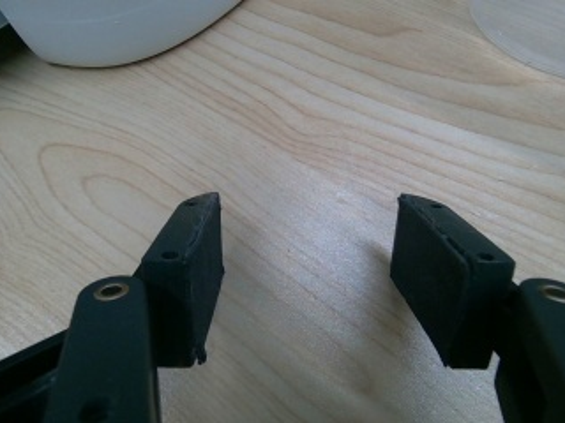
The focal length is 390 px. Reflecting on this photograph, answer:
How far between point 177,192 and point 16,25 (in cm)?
8.4

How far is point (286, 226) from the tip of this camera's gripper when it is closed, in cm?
0.7

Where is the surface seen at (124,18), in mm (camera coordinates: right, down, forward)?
(-54, -66, 130)

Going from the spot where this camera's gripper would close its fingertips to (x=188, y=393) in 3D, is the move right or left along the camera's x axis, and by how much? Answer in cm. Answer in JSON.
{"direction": "left", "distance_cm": 3.0}

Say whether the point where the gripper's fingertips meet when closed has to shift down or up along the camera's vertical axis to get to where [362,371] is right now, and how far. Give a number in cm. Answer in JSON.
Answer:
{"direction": "down", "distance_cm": 3.4}

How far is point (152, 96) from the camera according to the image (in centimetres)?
14.1

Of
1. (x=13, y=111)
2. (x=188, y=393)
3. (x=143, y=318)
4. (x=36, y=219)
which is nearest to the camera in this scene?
(x=143, y=318)

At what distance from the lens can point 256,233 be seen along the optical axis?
0.115 meters

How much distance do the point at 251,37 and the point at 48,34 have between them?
0.241 feet

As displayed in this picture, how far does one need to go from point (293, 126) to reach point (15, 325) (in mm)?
102

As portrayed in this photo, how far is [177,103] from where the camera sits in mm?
139

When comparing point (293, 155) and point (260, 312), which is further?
point (293, 155)

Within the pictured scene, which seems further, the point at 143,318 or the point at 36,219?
the point at 36,219

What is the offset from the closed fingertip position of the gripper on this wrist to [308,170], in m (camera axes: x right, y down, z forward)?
(0.001, -0.020, 0.013)

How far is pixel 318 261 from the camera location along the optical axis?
0.111m

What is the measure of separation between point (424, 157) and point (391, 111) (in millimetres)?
22

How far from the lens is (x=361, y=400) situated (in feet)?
0.307

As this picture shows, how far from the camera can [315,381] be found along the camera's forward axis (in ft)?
0.313

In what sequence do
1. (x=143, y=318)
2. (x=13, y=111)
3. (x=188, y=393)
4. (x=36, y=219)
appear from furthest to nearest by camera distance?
(x=13, y=111) → (x=36, y=219) → (x=188, y=393) → (x=143, y=318)

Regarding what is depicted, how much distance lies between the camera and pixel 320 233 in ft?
0.377

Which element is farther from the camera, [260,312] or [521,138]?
[521,138]

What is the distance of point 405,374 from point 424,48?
4.90 inches

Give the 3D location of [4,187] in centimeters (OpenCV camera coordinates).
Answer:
(-8.9, -0.8, 12.1)

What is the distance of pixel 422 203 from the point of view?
0.289ft

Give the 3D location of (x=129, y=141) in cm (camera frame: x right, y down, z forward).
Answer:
(-5.2, -2.4, 13.0)

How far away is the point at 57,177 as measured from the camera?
123mm
